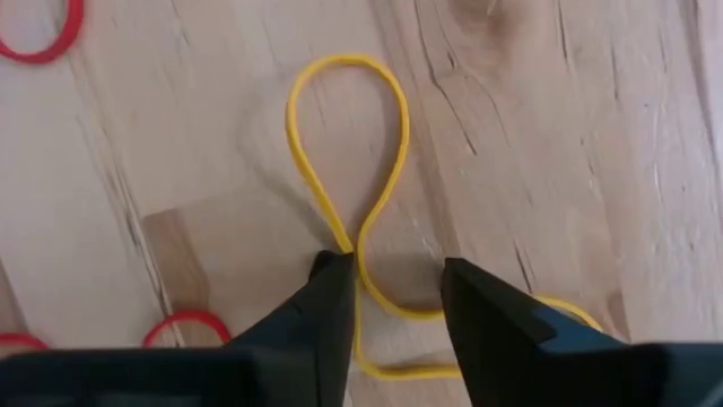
**Question:** the depth at the spot at pixel (556, 335)?
A: 2.8 centimetres
B: 6.0 centimetres
**Answer:** B

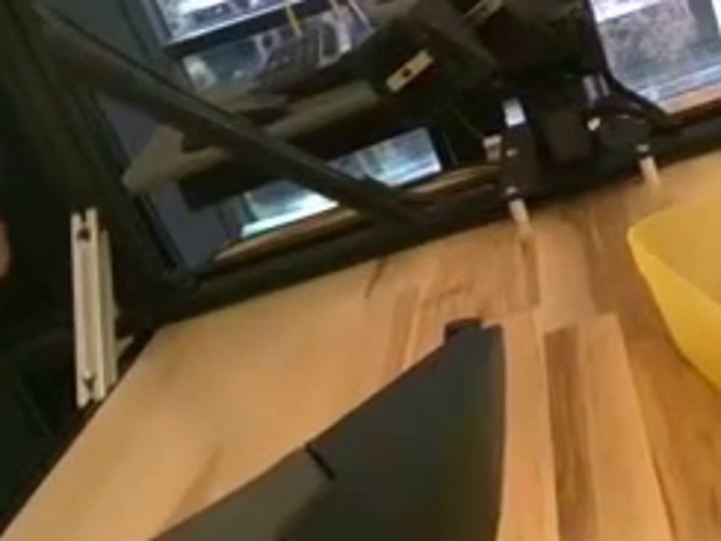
**Question:** the depth at the spot at pixel (426, 350)?
A: 34.2 centimetres
B: 59.0 centimetres
**Answer:** B

